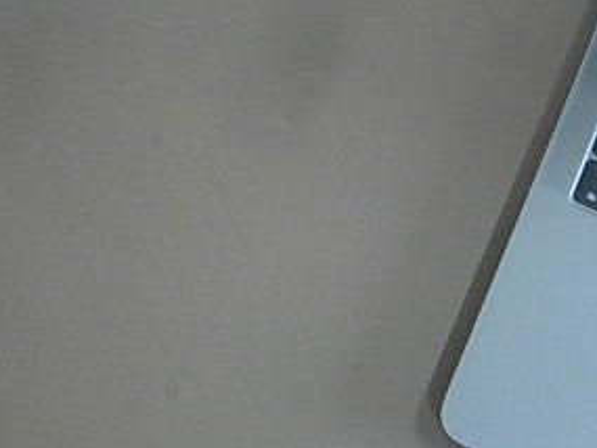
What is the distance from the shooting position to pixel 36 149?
0.35 metres

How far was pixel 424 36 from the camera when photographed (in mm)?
353

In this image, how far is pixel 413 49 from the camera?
0.35 meters

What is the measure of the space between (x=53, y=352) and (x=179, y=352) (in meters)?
0.04

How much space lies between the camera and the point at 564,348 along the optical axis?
34.4cm

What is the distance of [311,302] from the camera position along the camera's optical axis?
0.35m

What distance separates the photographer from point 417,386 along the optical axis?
346mm

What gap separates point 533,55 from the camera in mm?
354

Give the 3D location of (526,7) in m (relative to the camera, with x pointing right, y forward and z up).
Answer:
(0.085, 0.355, 0.081)

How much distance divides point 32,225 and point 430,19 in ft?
0.52

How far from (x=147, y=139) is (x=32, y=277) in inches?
2.41

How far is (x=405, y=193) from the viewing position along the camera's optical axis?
35.0 centimetres

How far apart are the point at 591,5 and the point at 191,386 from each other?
0.20 meters

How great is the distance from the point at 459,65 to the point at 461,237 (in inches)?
2.49

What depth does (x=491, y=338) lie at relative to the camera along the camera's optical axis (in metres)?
0.34

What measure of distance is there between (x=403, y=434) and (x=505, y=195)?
92 mm

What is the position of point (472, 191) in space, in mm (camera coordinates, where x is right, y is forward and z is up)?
(63, 350, 12)

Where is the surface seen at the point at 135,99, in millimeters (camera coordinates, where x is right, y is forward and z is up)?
(-58, 350, 45)
